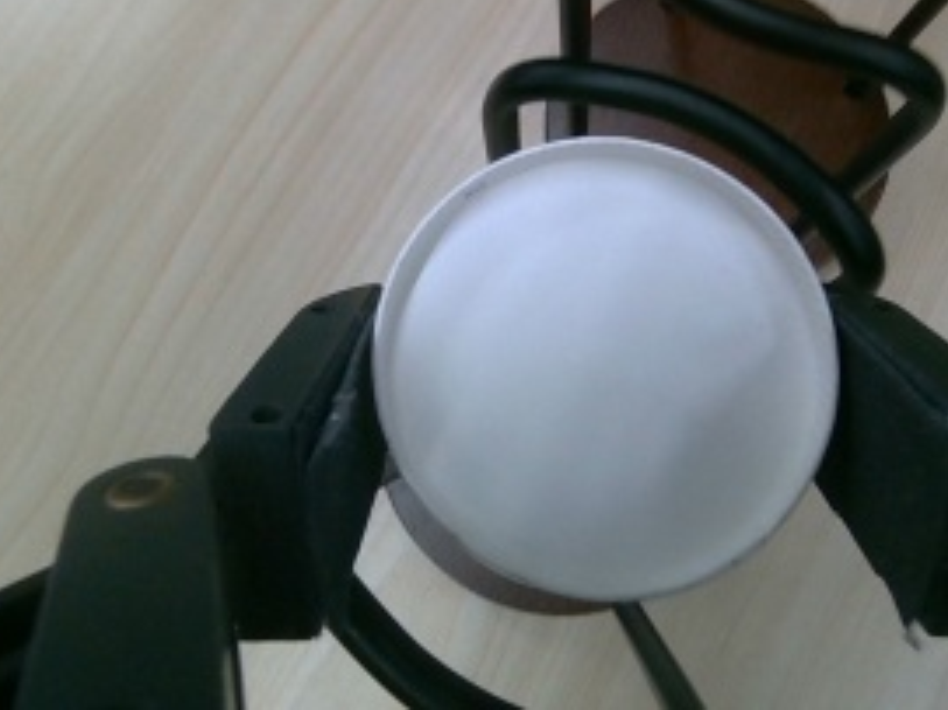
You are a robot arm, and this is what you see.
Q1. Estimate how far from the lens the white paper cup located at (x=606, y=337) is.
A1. 3 in

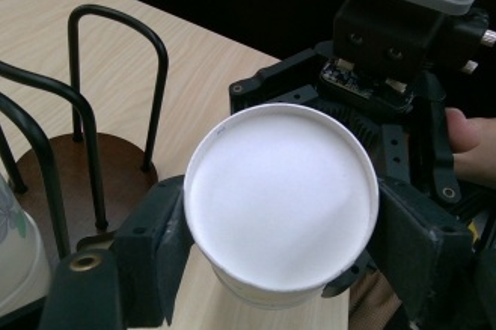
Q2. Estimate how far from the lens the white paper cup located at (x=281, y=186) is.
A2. 3 in

